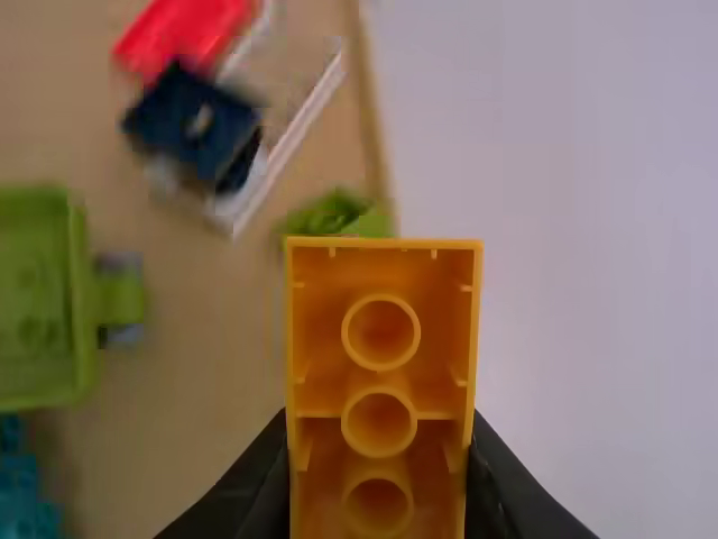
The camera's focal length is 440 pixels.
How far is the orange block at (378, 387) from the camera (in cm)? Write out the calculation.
Real span: about 3.3 cm
Endpoints: (287, 387), (473, 387)
Apparent span = 473 - 287 = 186 px
Depth = focal length * real span / apparent span = 440 * 3.3 / 186 = 7.8 cm
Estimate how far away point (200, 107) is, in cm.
14.2
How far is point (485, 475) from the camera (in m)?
0.07
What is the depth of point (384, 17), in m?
0.20
